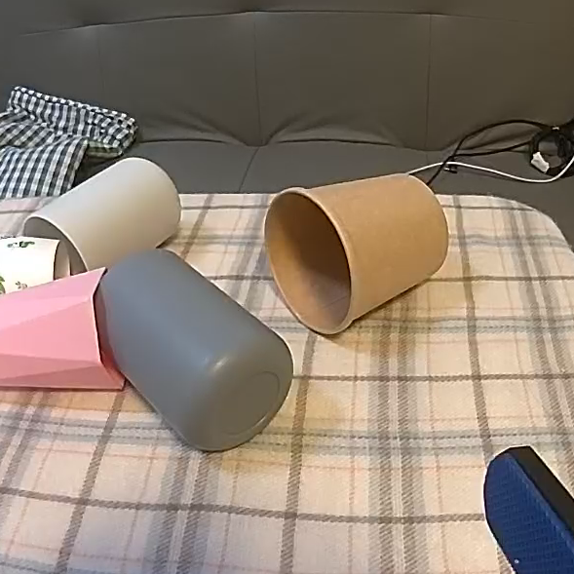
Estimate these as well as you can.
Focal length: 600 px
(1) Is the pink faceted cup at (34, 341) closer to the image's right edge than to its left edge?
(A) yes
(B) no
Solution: (B) no
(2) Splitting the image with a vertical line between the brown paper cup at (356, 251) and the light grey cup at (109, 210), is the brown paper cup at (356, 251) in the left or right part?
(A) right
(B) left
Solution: (A) right
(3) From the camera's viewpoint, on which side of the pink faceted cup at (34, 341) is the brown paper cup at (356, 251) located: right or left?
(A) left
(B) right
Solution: (B) right
